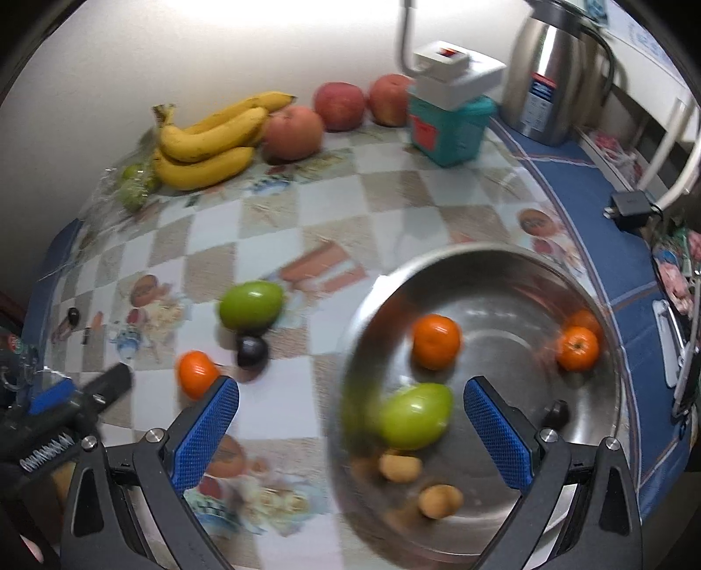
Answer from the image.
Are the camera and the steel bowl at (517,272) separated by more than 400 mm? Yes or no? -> No.
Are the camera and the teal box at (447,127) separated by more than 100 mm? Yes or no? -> Yes.
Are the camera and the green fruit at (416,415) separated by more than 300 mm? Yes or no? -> No.
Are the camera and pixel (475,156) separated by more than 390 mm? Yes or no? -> No.
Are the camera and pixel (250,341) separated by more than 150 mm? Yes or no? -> Yes.
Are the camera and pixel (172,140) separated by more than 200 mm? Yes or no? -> Yes.
